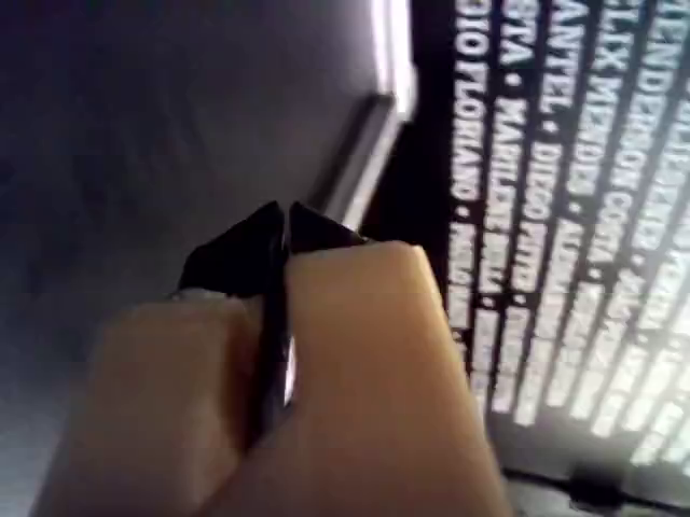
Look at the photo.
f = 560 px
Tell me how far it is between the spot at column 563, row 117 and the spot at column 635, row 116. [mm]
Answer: 71 mm.
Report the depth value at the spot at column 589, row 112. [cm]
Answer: 57.8 cm.
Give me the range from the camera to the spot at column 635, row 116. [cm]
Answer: 56.3 cm.
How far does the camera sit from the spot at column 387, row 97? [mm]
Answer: 531 mm.
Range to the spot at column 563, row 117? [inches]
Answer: 23.4 in.
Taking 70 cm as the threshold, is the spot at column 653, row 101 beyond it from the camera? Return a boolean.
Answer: False
